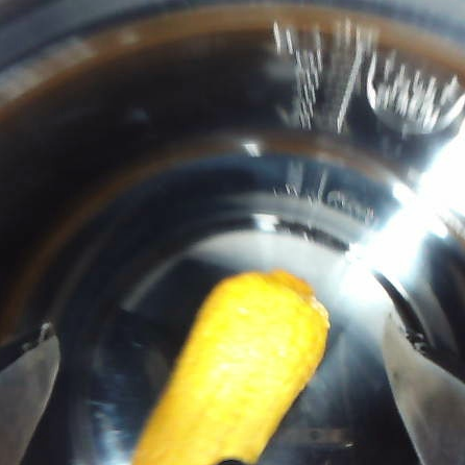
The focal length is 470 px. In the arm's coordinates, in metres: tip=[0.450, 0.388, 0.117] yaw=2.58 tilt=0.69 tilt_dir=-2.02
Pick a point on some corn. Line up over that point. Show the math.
Corn: pixel (237, 374)
Where the gripper would land: (225, 341)
Offset right in the image ~ 0.004 m
Offset up in the image ~ -0.010 m
Image right, in the arm's axes = (cos(yaw), sin(yaw)) = (cos(2.58), sin(2.58)) = (-0.846, 0.533)
Image up, in the arm's axes = (-sin(yaw), cos(yaw)) = (-0.533, -0.846)
Move = offset right * image right + offset up * image up = 0.004 * (-0.846, 0.533) + (-0.010) * (-0.533, -0.846) = (0.002, 0.011) m
Goal = tip + move = (0.450, 0.388) + (0.002, 0.011) = (0.452, 0.399) m
Length of the move = sqrt(0.002**2 + 0.011**2) = 0.011 m
Lined up before the move (within 0.02 m)? 0.011 < 0.02, so yes
